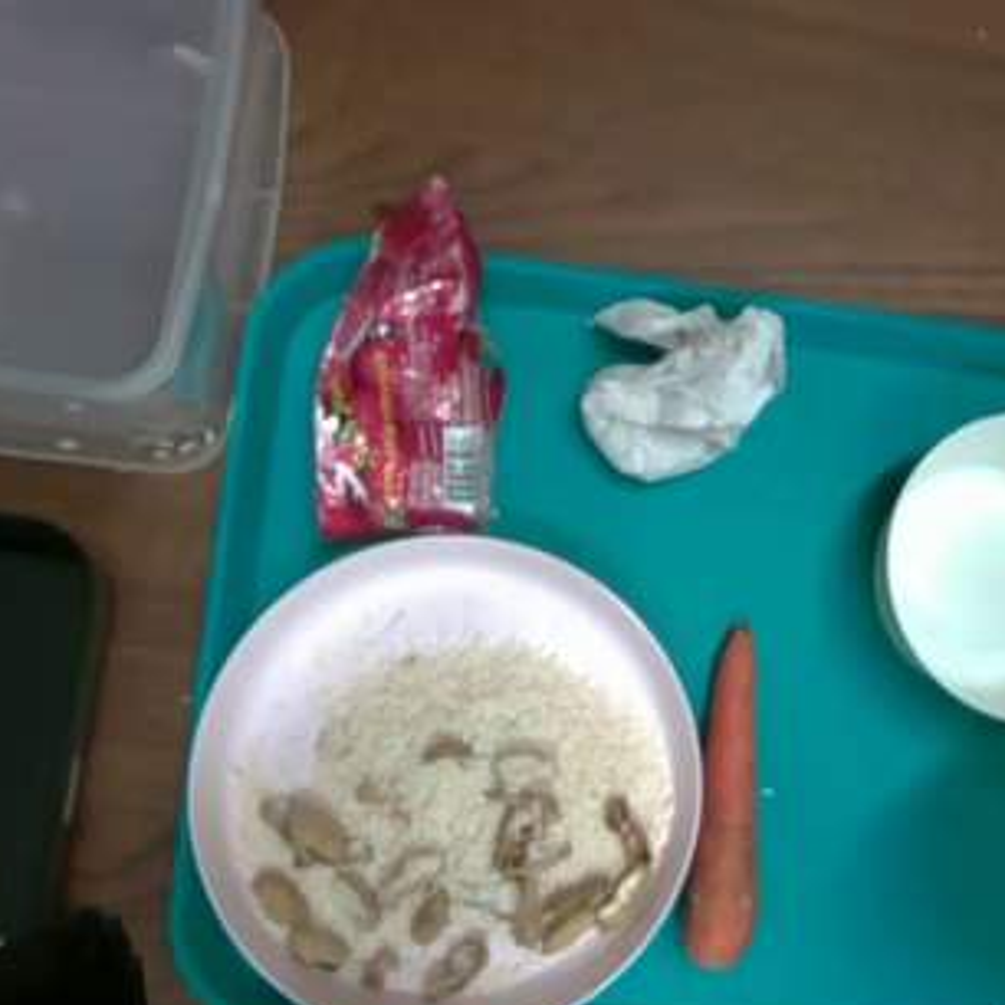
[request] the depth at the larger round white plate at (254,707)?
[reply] 39.0 centimetres
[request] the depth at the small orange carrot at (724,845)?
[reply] 40.0 centimetres
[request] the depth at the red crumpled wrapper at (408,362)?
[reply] 39.8 centimetres
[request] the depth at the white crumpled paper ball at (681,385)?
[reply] 39.1 centimetres
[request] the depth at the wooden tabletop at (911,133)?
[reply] 46.9 centimetres
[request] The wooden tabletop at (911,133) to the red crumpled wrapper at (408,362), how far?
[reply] 24.7 centimetres
